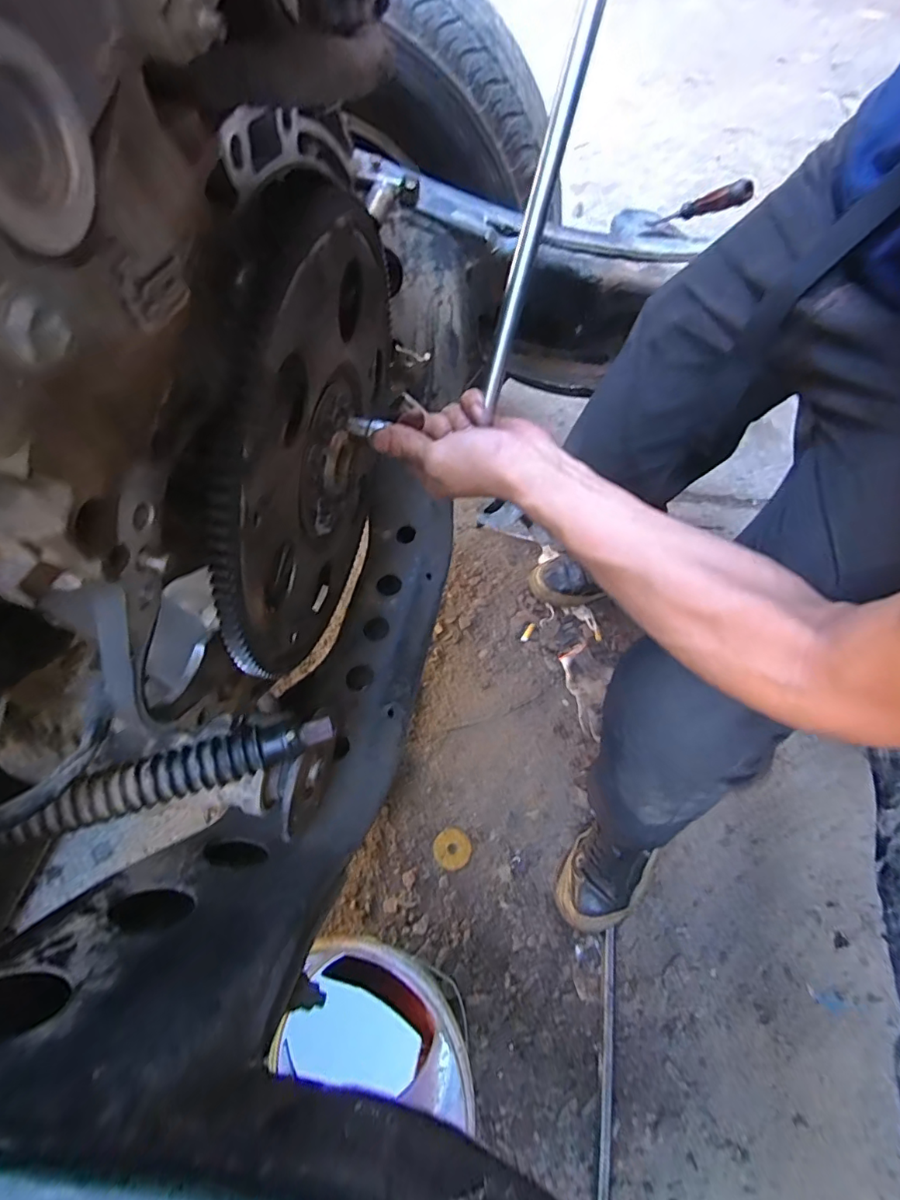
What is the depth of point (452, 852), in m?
0.800
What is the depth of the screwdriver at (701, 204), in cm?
71.7
